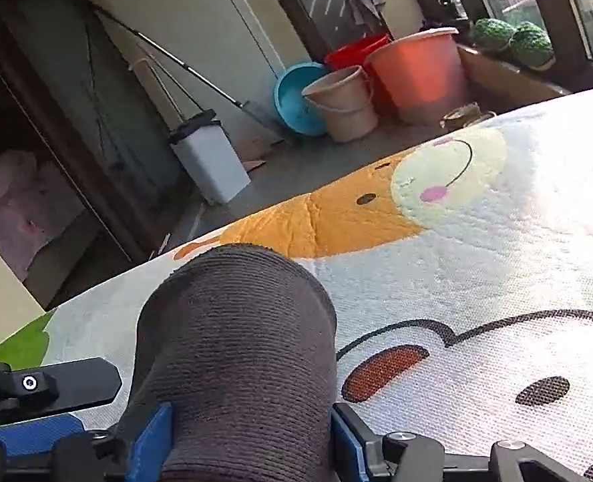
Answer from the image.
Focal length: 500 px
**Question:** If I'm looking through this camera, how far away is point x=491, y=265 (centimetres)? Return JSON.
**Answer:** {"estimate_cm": 24}

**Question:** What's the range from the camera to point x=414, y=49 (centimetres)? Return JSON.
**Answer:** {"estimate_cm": 176}

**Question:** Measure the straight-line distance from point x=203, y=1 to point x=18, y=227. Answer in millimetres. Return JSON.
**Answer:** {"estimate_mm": 1393}

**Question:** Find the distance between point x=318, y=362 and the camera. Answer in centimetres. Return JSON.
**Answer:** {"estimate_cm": 14}

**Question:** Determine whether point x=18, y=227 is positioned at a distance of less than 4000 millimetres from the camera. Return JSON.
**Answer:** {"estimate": true}

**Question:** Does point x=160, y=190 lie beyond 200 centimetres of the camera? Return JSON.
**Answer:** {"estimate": true}

